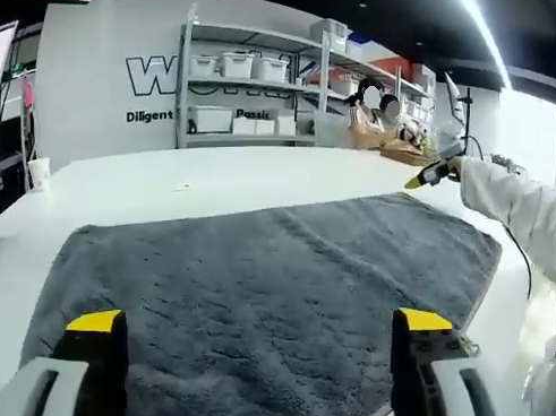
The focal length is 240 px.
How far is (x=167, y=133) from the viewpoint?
7.819 ft

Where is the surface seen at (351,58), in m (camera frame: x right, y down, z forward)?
(0.983, -1.909, 2.536)

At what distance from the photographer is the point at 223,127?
7.685 feet

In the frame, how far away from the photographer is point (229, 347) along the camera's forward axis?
0.489 ft

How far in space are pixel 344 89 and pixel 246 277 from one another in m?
3.214

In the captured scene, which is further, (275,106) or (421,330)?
(275,106)

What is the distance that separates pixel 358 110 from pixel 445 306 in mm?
1687

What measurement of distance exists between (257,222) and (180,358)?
0.788 feet

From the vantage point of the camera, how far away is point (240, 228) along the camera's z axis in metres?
0.328

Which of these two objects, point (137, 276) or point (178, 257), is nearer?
point (137, 276)

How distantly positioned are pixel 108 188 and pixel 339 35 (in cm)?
308.9

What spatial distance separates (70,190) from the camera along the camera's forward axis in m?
0.420

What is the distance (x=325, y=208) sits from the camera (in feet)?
1.410

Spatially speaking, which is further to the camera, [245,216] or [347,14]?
[347,14]

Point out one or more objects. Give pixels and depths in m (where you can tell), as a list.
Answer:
- white sleeve (536,221)
- white cup (39,172)
- dark grey towel (275,288): 0.219 m
- white table (173,181): 0.525 m

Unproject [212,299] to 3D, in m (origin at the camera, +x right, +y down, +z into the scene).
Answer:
(-0.057, 0.081, 0.196)

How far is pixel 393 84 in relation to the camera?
3.417 metres

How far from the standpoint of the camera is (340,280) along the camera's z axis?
238mm
